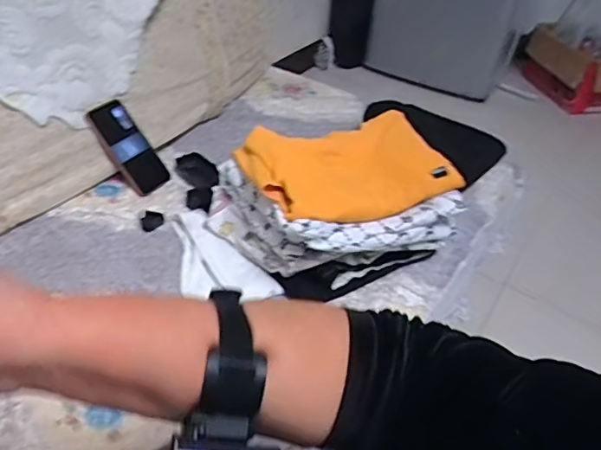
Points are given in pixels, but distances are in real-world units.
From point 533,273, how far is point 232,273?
0.86 meters

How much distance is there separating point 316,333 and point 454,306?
58.4 cm

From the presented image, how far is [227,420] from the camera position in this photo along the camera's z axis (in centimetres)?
30.6

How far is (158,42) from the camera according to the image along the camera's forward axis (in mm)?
899

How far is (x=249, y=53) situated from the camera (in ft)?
3.37

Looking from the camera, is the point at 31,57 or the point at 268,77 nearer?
the point at 31,57

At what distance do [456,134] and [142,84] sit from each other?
1.940 ft

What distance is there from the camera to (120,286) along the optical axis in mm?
719

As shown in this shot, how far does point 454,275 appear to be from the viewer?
82.2cm

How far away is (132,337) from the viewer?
0.932 ft

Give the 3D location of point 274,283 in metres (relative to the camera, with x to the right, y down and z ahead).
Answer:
(-0.034, 0.079, 0.720)

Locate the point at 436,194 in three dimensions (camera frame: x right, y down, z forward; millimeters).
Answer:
(180, -40, 706)

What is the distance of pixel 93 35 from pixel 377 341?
2.326 ft

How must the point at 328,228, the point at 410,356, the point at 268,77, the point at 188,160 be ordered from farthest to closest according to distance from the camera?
the point at 268,77 → the point at 188,160 → the point at 328,228 → the point at 410,356

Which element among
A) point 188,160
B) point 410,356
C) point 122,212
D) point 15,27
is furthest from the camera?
point 188,160

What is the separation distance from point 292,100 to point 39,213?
0.53m

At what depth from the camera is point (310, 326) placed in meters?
0.33

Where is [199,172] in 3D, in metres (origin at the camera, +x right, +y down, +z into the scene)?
(-0.171, -0.089, 0.906)

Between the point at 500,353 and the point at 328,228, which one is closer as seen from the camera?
the point at 500,353

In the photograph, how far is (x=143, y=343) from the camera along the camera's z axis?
0.937 feet

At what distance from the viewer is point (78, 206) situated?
82.5 cm

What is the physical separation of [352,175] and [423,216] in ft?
0.36

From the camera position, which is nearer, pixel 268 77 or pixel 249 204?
pixel 249 204
